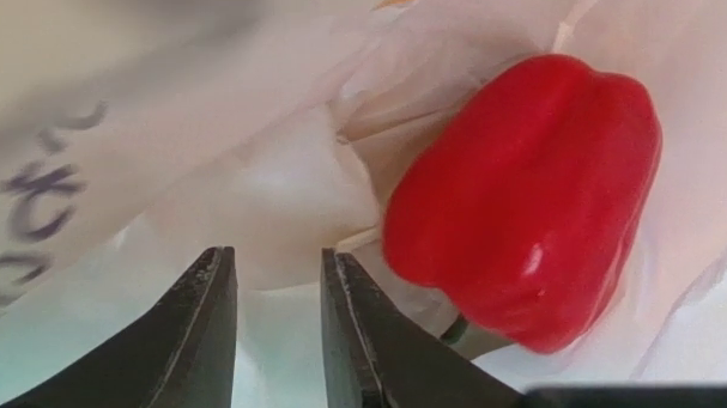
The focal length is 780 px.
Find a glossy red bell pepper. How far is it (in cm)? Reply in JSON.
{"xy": [526, 196], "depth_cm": 23.9}
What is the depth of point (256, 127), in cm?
25.0
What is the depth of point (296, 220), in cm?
26.1
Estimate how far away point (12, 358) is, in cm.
26.1
